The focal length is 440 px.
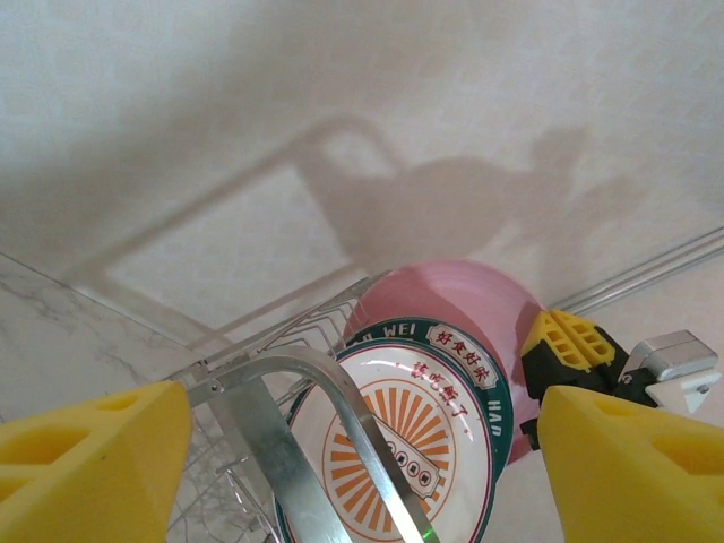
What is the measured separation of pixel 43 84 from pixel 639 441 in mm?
513

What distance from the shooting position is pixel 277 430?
0.252 meters

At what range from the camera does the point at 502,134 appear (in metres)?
0.538

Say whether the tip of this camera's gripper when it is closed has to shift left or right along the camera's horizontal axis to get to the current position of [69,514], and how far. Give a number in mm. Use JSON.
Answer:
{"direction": "left", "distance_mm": 40}

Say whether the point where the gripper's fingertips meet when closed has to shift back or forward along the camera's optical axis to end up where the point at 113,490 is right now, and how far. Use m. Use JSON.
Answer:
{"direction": "back", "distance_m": 0.027}

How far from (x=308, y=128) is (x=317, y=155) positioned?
37 millimetres

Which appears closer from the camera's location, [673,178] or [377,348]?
[377,348]

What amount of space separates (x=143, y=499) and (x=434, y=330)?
0.324m

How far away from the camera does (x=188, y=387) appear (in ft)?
0.790

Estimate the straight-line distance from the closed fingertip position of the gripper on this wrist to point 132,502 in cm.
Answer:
4.6

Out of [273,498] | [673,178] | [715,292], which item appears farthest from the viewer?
[715,292]

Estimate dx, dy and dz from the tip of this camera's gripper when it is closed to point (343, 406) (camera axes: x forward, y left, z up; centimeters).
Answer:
(12.3, 0.9, -3.8)

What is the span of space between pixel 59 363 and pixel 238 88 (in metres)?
0.395

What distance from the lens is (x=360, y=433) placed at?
0.716ft

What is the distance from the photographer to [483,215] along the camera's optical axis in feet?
2.109

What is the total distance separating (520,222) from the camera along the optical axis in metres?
0.671

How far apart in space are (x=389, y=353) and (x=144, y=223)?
372 millimetres

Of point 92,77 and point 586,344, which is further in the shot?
point 92,77

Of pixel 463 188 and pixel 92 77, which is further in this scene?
pixel 463 188

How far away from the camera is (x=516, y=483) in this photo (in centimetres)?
80.3

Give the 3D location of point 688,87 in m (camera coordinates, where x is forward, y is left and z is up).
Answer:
(0.536, -0.401, 0.223)

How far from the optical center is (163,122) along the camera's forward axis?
1.477 ft

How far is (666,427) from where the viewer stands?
71 mm

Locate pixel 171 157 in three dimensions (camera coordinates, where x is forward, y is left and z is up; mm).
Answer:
(481, 206, 122)

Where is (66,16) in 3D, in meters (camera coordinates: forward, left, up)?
(0.368, 0.247, 0.213)

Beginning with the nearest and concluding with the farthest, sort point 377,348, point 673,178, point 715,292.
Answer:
point 377,348, point 673,178, point 715,292

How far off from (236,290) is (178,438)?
596 millimetres
